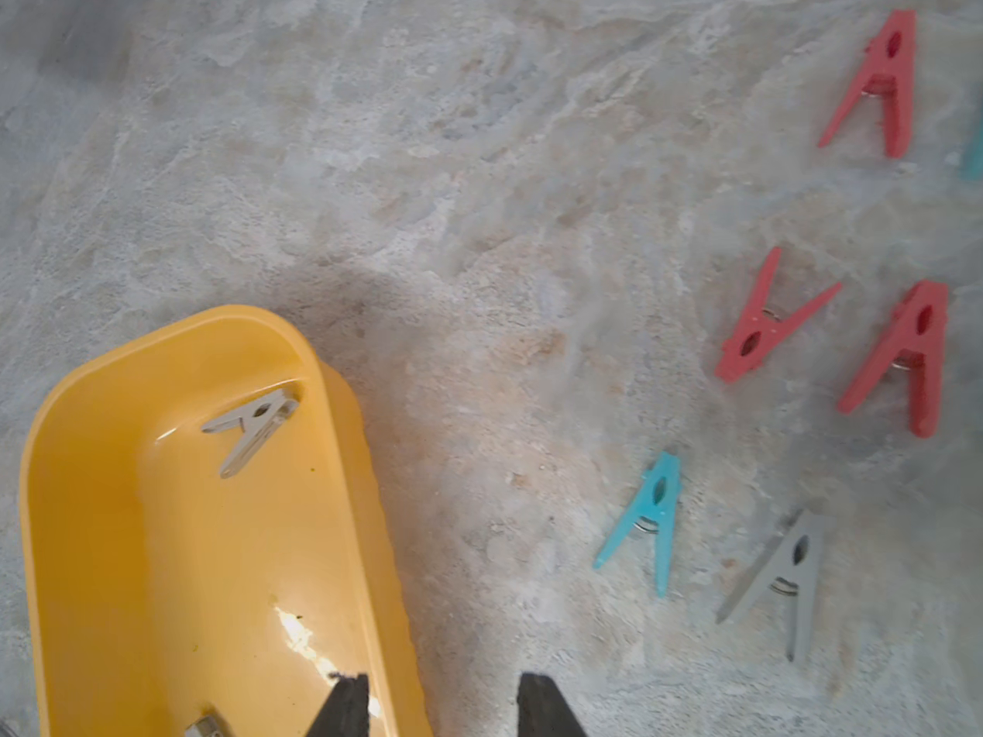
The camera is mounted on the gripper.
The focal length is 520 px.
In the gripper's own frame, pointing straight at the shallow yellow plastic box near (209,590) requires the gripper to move down.
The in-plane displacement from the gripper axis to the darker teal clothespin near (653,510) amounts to 8.7 cm right and 5.0 cm down.
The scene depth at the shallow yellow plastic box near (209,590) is 28.2 cm.
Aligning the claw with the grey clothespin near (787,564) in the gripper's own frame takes 13.4 cm right and 5.8 cm down.
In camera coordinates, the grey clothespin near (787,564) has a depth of 20.4 cm.
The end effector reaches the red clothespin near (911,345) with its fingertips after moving 17.9 cm right, 1.6 cm up and 12.7 cm forward.
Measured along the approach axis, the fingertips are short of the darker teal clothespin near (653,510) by 11.5 cm.
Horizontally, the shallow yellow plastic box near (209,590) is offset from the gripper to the left.
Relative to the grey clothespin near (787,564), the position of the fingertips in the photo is lower.
